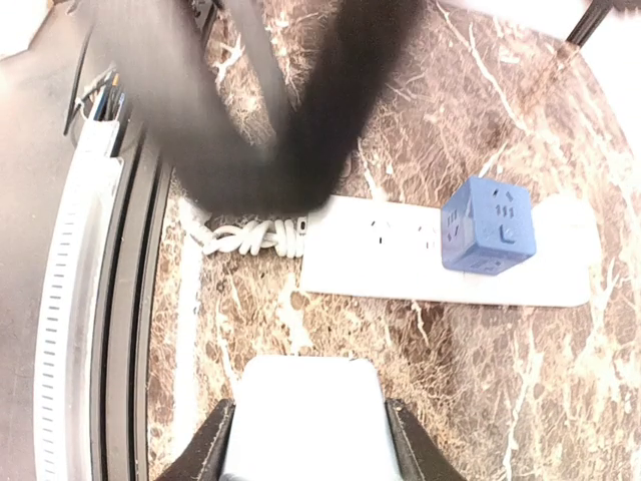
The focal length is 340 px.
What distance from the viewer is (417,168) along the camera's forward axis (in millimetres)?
341

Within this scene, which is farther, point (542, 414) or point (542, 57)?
point (542, 57)

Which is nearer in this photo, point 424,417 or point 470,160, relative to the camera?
point 424,417

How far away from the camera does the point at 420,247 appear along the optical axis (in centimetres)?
27.9

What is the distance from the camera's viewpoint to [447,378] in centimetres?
27.3

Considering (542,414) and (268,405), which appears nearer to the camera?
(268,405)

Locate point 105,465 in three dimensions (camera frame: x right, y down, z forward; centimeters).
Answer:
(-18.3, 19.9, 22.3)

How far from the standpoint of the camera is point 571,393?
269 millimetres

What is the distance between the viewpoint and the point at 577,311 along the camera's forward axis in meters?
0.300

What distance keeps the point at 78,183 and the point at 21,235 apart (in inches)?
3.55

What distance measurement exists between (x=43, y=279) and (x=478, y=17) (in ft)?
2.409

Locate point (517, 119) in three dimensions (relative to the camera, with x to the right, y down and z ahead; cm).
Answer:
(27.6, -16.2, 38.3)

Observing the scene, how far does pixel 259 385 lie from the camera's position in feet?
0.284

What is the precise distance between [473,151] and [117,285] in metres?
0.398

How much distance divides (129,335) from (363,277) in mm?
208

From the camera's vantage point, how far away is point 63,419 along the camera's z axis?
229 mm

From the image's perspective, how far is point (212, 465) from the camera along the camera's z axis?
61mm

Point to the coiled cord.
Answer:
(245, 235)
